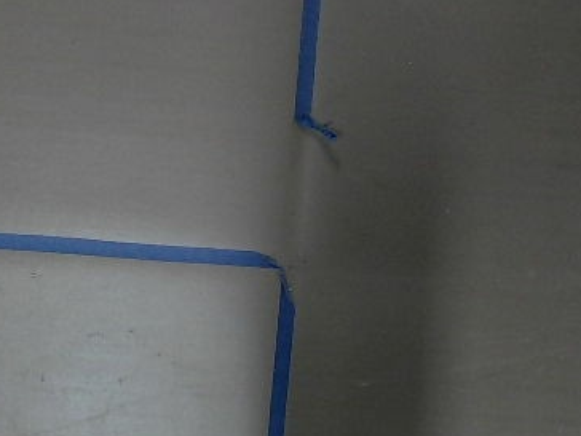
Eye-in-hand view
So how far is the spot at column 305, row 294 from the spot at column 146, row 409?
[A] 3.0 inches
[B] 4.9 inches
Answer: B
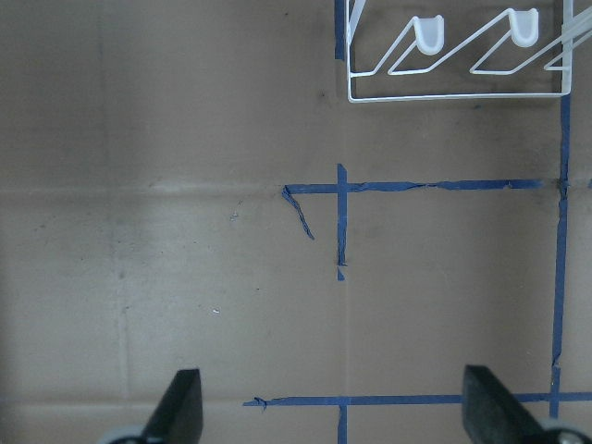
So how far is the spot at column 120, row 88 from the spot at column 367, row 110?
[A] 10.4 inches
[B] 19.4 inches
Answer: A
